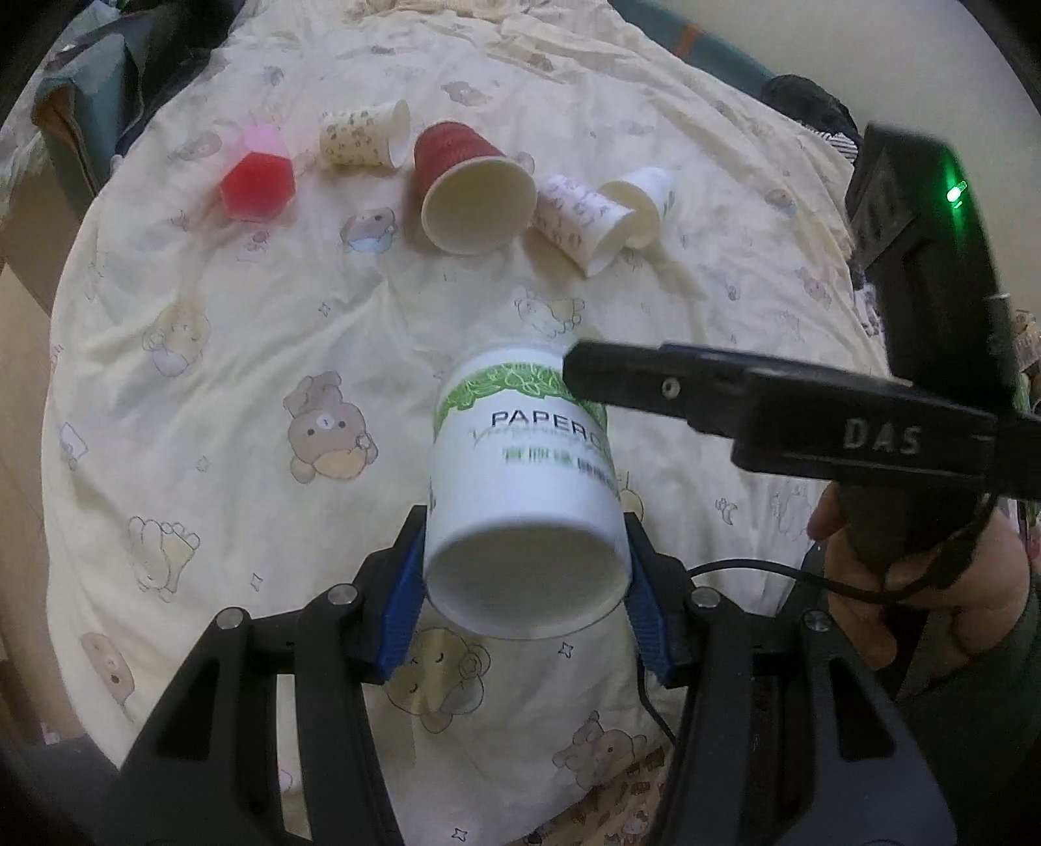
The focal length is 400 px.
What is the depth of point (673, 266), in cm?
34.5
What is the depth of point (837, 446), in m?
0.064
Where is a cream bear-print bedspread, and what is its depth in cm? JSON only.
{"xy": [236, 427], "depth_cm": 19.1}
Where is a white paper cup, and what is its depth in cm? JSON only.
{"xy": [526, 556], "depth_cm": 8.9}
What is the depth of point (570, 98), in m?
0.435
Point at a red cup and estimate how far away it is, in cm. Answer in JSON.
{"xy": [479, 198], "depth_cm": 25.8}
